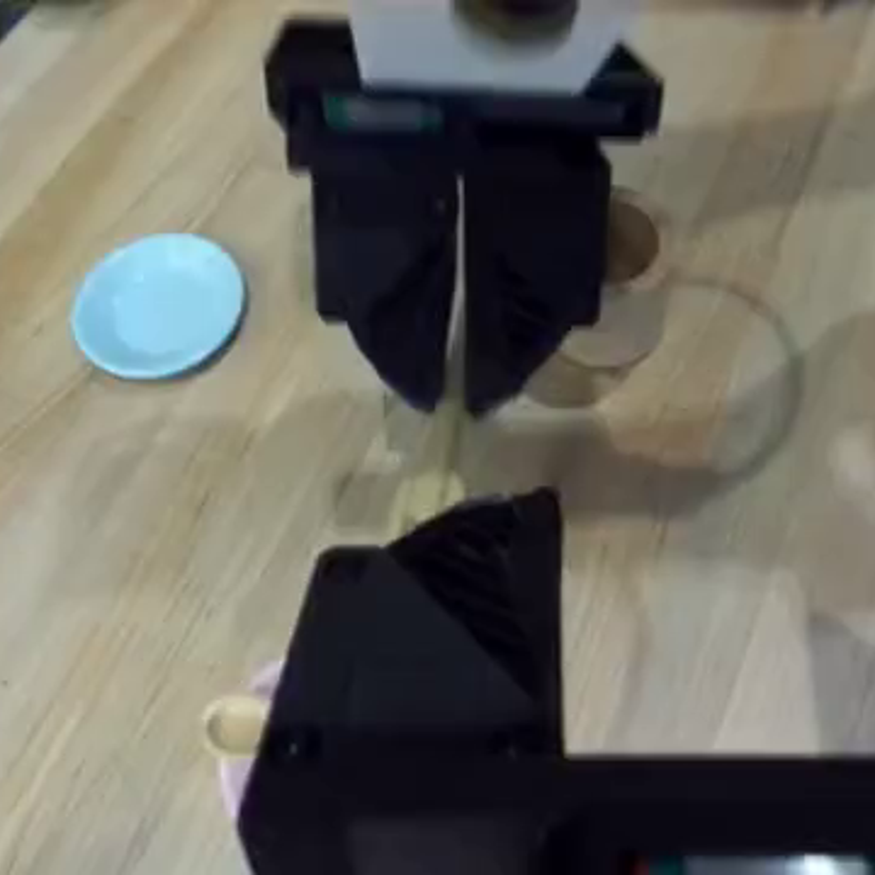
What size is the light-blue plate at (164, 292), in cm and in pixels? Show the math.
Actual size ≈ 7.9 cm
Opposite edges: (79, 347), (238, 267)
Apparent size = √((238 − 79)² + (347 − 267)²) = 178 px
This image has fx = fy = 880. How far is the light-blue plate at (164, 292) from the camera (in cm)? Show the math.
Distance from the camera = focal length × actual size ÷ apparent size = 880 × 7.9 ÷ 178 = 39.1 cm
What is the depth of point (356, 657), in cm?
12.5
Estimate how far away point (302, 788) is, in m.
0.105
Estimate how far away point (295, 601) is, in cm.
36.5
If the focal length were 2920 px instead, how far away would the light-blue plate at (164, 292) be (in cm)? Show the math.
Distance from the camera = focal length × actual size ÷ apparent size = 2920 × 7.9 ÷ 178 = 129.6 cm
